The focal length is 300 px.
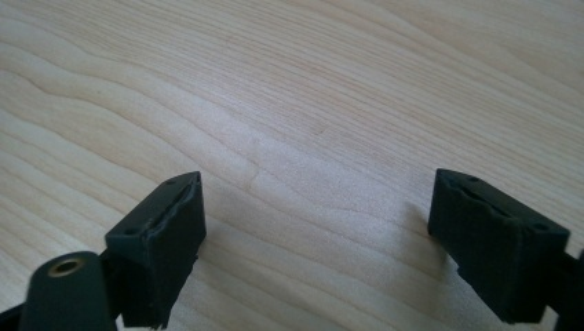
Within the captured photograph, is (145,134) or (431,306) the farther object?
(145,134)

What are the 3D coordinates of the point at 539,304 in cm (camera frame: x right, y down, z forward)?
(5.3, 2.9, 6.3)

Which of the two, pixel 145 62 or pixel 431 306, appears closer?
pixel 431 306

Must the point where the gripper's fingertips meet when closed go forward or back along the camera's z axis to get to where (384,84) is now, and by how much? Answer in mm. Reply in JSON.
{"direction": "forward", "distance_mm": 23}

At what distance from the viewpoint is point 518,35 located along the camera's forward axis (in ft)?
0.488

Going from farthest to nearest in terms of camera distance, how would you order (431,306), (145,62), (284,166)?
(145,62), (284,166), (431,306)

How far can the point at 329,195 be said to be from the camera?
11.2 centimetres

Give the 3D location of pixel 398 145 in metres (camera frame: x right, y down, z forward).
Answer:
(0.044, -0.008, 0.121)

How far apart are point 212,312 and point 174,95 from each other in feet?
0.301

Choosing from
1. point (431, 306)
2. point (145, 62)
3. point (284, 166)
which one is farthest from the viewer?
point (145, 62)

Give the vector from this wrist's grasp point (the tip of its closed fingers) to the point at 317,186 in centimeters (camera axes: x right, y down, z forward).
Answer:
(0.1, 0.0, 0.1)

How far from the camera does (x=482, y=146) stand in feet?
0.395

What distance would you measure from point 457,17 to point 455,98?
5.6 cm

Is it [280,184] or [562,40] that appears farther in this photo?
[562,40]

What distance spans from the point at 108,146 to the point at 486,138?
156mm

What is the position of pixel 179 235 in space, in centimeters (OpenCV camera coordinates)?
(-2.8, 1.7, 7.4)

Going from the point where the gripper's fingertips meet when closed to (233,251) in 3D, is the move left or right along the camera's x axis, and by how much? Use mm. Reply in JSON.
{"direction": "left", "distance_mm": 29}

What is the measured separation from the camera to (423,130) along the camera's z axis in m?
0.124

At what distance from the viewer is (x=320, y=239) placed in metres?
0.105

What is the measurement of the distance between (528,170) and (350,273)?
0.082 m

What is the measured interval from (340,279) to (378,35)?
4.67 inches

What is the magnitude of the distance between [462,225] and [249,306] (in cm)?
6.7

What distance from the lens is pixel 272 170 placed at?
4.60 inches

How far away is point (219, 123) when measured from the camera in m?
0.127

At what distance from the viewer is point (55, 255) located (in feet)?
0.339

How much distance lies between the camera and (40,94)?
136mm

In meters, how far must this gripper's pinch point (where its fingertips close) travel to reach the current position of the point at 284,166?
0.015
